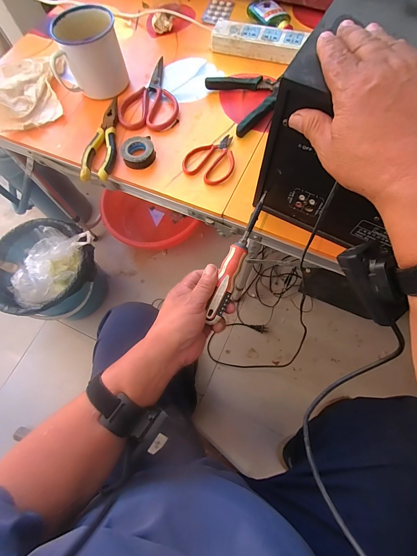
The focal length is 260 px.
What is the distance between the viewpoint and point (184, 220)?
3.347 ft

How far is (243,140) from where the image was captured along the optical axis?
0.447 metres

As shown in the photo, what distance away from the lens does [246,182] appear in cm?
41.9

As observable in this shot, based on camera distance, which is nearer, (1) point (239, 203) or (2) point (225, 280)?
(2) point (225, 280)

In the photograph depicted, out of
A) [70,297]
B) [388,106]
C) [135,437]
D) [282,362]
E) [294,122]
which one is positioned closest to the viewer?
[388,106]

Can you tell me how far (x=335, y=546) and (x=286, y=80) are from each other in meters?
0.523

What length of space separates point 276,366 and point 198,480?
56.1 cm

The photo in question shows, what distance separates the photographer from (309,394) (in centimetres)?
78.6

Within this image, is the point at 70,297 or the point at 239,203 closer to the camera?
the point at 239,203

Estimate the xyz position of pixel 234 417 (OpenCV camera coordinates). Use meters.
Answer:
(0.077, 0.411, 0.774)

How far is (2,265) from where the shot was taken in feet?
2.511

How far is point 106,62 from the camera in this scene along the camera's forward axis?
460 mm

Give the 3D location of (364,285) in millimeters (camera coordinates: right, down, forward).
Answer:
(133, 6, 223)

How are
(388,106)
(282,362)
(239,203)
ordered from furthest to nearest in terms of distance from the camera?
(282,362) → (239,203) → (388,106)

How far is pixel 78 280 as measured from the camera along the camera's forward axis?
0.734 meters

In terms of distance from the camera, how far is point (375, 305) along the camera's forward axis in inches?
8.90

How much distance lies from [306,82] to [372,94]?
2.63 inches

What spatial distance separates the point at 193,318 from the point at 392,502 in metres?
0.319

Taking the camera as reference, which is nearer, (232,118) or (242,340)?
(232,118)

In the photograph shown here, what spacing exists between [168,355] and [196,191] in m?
0.255

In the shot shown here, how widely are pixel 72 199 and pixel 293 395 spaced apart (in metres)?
1.008

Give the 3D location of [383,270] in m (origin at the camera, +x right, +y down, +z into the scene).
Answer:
(0.135, -0.006, 0.202)

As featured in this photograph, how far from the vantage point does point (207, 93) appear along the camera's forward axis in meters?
0.490
